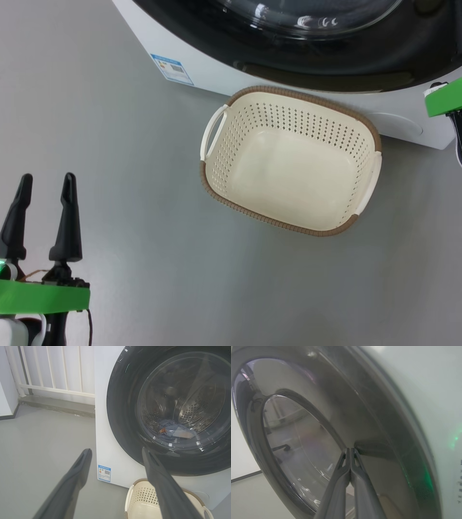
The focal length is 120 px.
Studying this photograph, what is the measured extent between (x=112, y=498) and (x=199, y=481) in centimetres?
37.1

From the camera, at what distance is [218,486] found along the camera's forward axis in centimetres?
41.7

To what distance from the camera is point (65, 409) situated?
1163 millimetres

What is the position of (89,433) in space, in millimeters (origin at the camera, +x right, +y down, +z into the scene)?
(-221, 7, 989)

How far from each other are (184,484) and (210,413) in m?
0.292

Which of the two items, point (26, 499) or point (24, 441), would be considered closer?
point (26, 499)

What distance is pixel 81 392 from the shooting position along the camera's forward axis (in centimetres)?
106.7

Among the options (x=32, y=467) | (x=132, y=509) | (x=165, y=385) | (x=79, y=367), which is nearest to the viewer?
(x=165, y=385)

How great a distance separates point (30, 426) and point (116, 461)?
95.1cm

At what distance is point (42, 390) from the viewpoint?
125.0cm

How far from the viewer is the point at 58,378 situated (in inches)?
42.21

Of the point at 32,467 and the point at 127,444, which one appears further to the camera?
the point at 32,467

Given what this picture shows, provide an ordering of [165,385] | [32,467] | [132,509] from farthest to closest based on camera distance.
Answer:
[32,467] → [132,509] → [165,385]

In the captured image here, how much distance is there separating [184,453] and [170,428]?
4.02 inches

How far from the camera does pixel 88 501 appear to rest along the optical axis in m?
0.517

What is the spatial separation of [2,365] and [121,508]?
1483mm

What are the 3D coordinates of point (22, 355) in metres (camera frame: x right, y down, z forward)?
(-0.858, -0.714, 1.037)

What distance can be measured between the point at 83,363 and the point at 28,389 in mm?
767

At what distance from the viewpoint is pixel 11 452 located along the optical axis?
29.84 inches

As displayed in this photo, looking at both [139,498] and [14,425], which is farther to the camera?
[14,425]

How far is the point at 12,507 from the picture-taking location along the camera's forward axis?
47.5 centimetres

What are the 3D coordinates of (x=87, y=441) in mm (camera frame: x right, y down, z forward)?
(-212, 73, 884)

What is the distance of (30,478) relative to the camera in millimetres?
605
